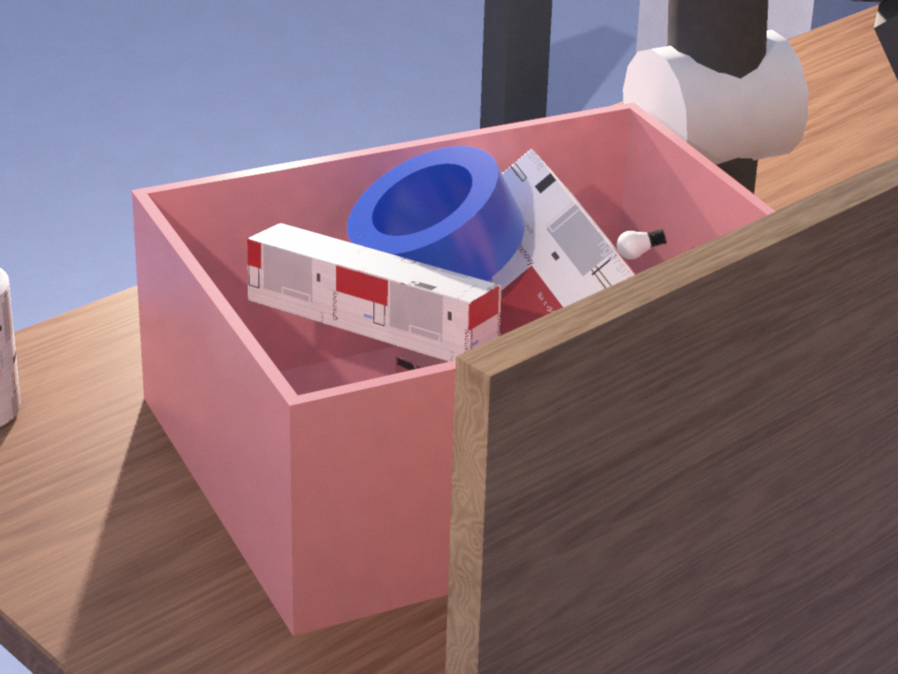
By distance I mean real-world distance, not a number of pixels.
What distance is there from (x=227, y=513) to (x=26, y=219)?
6.083 feet

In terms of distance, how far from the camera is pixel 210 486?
1.38m

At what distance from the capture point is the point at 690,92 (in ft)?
5.08

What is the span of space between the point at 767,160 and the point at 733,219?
44.4 cm

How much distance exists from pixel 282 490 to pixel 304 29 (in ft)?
8.71

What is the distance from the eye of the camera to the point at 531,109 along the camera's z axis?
327.0 centimetres

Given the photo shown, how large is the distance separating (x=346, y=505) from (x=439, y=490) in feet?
0.20

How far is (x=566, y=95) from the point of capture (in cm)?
356.9

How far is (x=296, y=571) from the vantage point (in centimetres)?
124.5

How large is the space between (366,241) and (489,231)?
8.6 centimetres

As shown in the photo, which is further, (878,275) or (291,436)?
(291,436)

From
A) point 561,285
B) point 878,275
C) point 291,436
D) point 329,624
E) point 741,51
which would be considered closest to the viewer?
point 878,275

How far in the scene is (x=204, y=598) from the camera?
1.30m

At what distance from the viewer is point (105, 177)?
3.24 m

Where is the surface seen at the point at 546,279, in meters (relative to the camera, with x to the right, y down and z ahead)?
(0.067, -0.040, 1.407)

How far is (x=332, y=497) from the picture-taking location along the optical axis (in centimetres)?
122.9

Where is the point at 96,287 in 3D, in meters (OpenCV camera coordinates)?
(-0.507, -0.071, 2.937)

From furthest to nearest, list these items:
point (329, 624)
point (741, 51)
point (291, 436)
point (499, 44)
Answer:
point (499, 44), point (741, 51), point (329, 624), point (291, 436)

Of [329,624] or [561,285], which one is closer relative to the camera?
[329,624]

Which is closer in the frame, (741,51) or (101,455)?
(101,455)

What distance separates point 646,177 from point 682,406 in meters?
0.66

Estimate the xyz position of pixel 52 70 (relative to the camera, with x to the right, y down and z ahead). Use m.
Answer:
(-0.699, -0.470, 3.601)

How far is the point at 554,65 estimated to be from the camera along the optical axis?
12.080ft
